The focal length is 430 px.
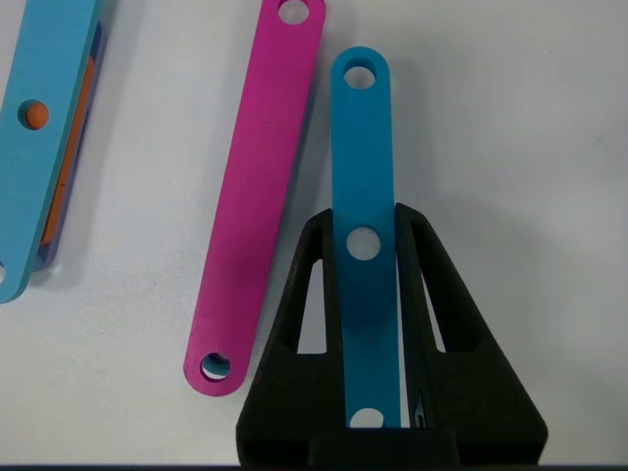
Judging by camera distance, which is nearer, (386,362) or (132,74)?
(386,362)

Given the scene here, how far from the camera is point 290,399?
77 millimetres

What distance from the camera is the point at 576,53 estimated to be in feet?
0.465

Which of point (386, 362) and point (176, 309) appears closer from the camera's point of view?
point (386, 362)

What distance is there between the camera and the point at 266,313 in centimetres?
14.3

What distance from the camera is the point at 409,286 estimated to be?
10.3 cm

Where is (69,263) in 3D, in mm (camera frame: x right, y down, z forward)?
(-82, 10, 146)

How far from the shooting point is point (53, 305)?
146 millimetres

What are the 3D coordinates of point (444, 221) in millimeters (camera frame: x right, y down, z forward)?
(44, -5, 142)

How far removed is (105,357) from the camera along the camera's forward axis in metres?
0.145

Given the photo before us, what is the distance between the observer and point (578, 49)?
14.2 centimetres

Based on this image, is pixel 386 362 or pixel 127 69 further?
pixel 127 69

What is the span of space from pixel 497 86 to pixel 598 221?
58 mm

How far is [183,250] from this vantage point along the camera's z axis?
14.5 centimetres

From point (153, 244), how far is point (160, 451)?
0.070 meters

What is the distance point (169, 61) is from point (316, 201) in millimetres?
68

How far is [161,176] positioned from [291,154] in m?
0.046

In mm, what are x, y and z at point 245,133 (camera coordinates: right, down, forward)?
(-21, -31, 132)

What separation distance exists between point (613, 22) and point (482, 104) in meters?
0.054

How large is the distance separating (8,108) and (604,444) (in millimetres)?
223

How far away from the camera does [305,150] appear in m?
0.144
